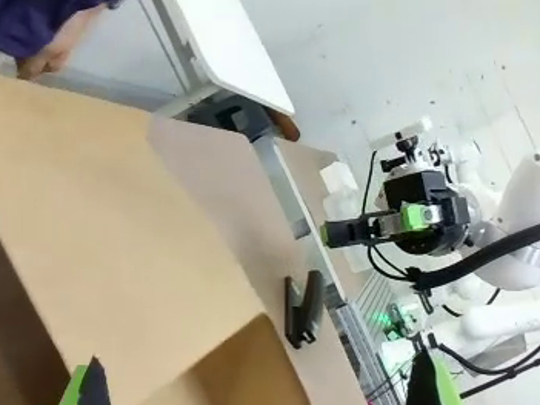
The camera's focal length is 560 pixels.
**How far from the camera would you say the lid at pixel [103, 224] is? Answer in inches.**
12 inches

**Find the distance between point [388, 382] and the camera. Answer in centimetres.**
170 centimetres

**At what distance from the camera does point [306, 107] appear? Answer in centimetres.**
337 centimetres

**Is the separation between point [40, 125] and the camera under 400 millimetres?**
Yes

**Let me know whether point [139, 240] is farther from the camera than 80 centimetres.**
No

